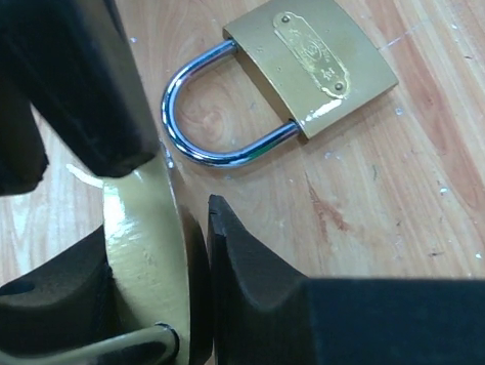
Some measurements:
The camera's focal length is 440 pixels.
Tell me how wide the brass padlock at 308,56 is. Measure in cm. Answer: about 6.0 cm
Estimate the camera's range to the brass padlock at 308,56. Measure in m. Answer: about 0.193 m
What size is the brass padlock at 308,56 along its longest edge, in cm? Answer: about 9.8 cm
